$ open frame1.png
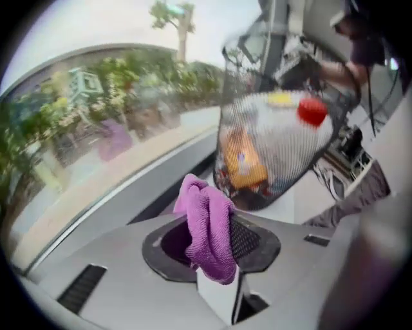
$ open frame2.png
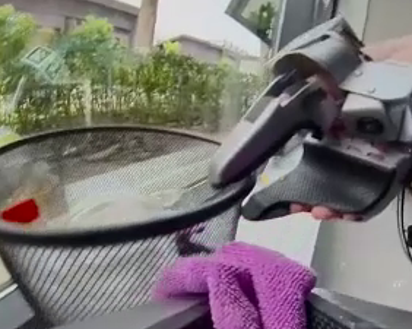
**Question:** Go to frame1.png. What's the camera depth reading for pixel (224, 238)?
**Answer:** 8 cm

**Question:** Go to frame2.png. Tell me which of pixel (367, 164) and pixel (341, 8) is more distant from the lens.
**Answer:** Pixel (341, 8)

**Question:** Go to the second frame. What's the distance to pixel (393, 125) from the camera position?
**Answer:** 9 cm

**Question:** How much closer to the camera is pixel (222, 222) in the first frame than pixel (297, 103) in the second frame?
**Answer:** 5 cm

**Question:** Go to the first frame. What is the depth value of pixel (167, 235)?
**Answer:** 6 cm

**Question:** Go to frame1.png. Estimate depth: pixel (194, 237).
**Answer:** 8 cm

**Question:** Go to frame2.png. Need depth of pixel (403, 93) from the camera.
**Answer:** 8 cm

